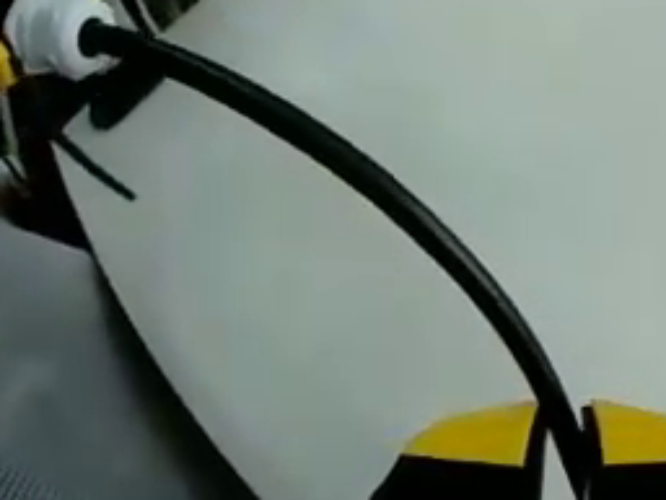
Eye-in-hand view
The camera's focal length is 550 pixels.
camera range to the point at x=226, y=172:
384 mm.
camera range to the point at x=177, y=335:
323 mm.
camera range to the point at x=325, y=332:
278 mm.
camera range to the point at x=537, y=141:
283 mm.
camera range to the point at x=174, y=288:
344 mm.
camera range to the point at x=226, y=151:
398 mm.
